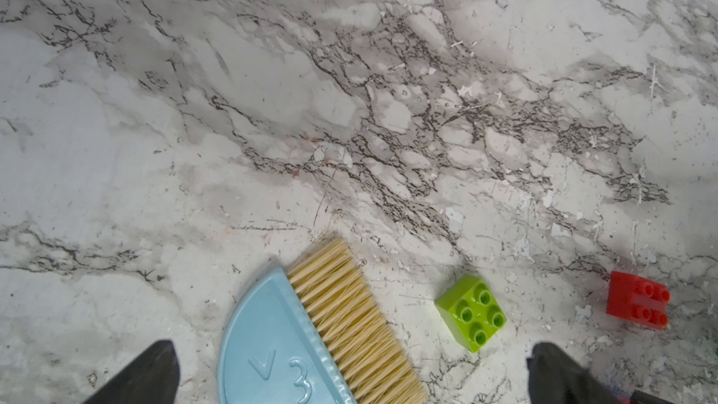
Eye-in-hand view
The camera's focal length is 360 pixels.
Swinging the camera left or right: which one points it more at the green brick at (469, 307)?
Answer: right
If this photo were rotated 90 degrees clockwise, would the green brick at (469, 307) end up nearer the bottom or top?
Answer: bottom
